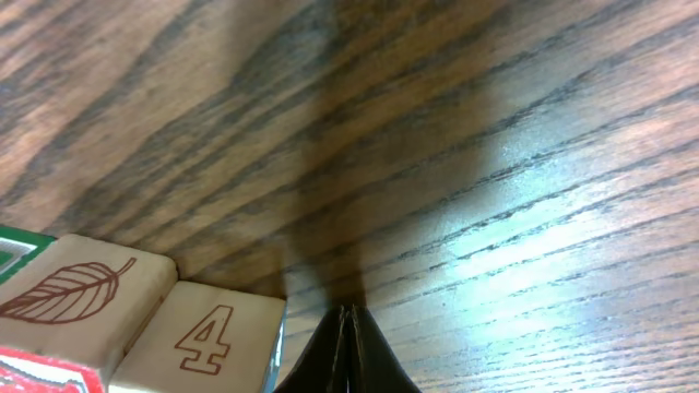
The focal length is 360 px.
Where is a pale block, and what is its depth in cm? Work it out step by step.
Position in the image: (208, 348)
Opposite edges: (140, 337), (280, 337)
Size in pixels = 280 - 140 = 140 px
True size ~ 2.9 cm
Distance = focal length * true size / size in pixels = 360 * 2.9 / 140 = 7.5 cm
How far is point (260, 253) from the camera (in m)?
0.088
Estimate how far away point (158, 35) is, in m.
0.063
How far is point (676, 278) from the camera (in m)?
0.079
